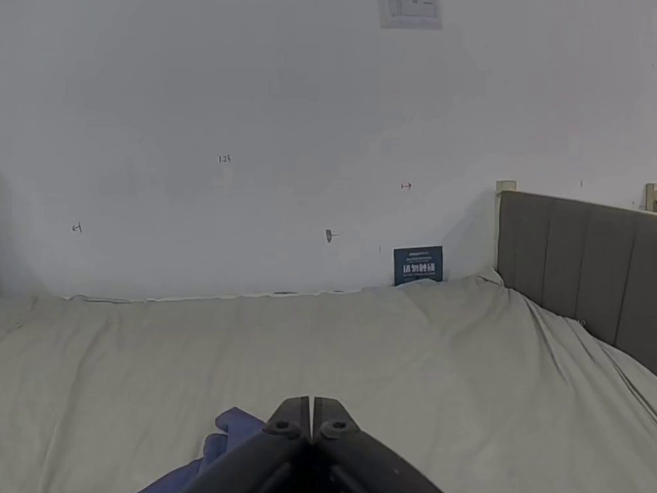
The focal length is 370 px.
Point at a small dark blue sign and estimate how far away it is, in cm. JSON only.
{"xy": [416, 262], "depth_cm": 125.2}
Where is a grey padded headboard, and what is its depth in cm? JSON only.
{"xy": [624, 276], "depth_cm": 53.1}
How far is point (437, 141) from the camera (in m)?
1.18
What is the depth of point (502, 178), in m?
1.20
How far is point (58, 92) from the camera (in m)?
1.14
